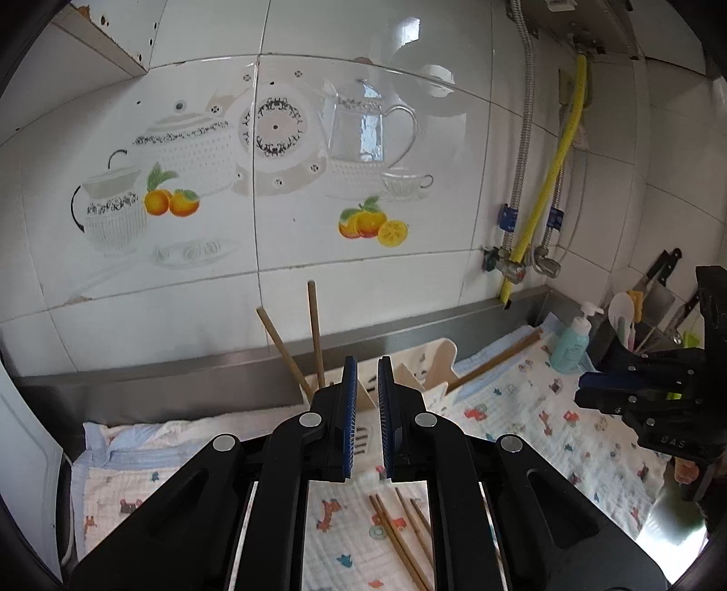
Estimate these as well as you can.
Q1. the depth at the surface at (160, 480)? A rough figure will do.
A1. Roughly 0.24 metres.

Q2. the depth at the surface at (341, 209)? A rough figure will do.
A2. Roughly 0.32 metres.

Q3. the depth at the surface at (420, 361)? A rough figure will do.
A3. Roughly 0.35 metres.

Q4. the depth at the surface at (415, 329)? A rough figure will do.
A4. Roughly 0.43 metres.

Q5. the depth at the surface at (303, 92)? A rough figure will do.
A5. Roughly 0.24 metres.

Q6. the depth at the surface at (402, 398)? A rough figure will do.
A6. Roughly 0.09 metres.

